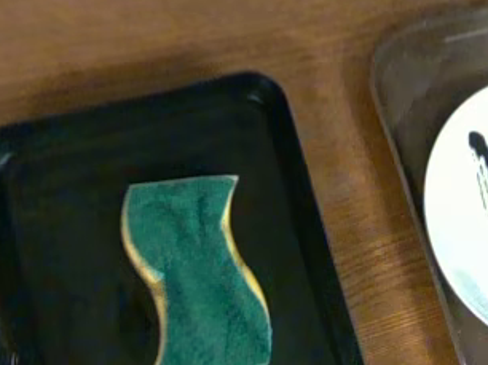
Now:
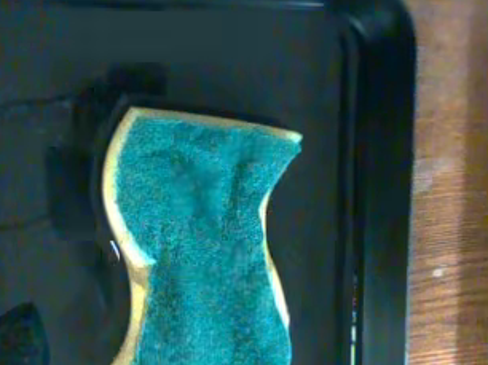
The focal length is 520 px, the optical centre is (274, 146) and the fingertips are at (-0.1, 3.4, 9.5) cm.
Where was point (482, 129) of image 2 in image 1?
[374, 145]
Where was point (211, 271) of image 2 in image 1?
[199, 272]
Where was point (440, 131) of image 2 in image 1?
[345, 154]
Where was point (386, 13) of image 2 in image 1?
[266, 86]
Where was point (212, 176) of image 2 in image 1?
[184, 210]
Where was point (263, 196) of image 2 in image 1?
[221, 216]
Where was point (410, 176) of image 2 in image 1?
[312, 180]
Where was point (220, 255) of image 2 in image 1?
[203, 261]
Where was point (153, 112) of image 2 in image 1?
[142, 184]
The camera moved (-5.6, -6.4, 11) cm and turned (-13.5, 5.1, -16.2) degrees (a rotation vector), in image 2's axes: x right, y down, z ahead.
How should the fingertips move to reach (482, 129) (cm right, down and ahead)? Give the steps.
Same point in image 1: (374, 145)
Lens distortion: small
With the camera's turn undone = (374, 145) rotated by (13.5, -5.1, 16.2) degrees = (342, 45)
Shift in x = 342 - 482 = -140 px
Pixels from centre = 342 - 274 = 68 px
Depth = (focal length * move right - pixels from centre * move ahead) / shift = (520 * (-5.6) - 68 * 11) / (-140) = (-2912 - 748) / (-140) = -3660 / (-140) = 26.1 cm
Right of the camera = (x - centre x) * depth / focal length = (482 - 274) * 26.1 / 520 = 10.4 cm
Down from the camera = (y - centre y) * depth / focal length = (129 - 146) * 26.1 / 520 = -0.9 cm
Offset = (right, down, depth) - fingertips = (10.4, -0.9, 26.1) - (-0.1, 3.4, 9.5) = (10.5, -4.3, 16.6) cm
Between the fingers? no
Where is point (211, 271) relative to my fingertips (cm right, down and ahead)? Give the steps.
Same point in image 1: (199, 272)
Lens distortion: small
With the camera's turn undone = (199, 272) rotated by (13.5, -5.1, 16.2) degrees = (139, 118)
Shift in y = 118 - 271 = -153 px
Pixels from centre = 118 - 146 = -28 px
Depth = (focal length * move down - pixels from centre * move ahead) / shift = (520 * (-6.4) - (-28) * 11) / (-153) = (-3328 - (-308)) / (-153) = -3020 / (-153) = 19.7 cm
Right of the camera = (x - centre x) * depth / focal length = (211 - 274) * 19.7 / 520 = -2.4 cm
Down from the camera = (y - centre y) * depth / focal length = (271 - 146) * 19.7 / 520 = 4.7 cm
Offset = (right, down, depth) - fingertips = (-2.4, 4.7, 19.7) - (-0.1, 3.4, 9.5) = (-2.3, 1.3, 10.2) cm
Between the fingers? no
